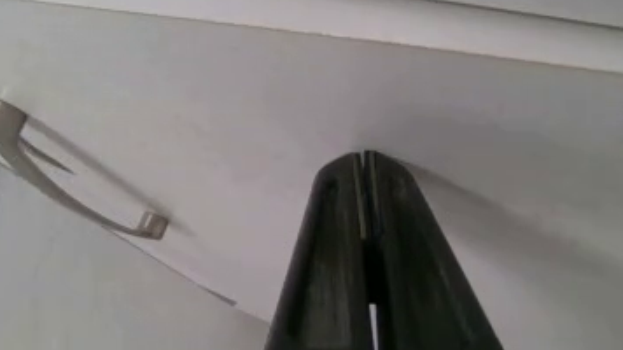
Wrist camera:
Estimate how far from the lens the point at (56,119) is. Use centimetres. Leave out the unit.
21.4
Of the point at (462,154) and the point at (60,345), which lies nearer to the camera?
point at (462,154)
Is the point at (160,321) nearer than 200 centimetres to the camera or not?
Yep.
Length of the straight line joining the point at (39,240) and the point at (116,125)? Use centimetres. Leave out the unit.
114.8
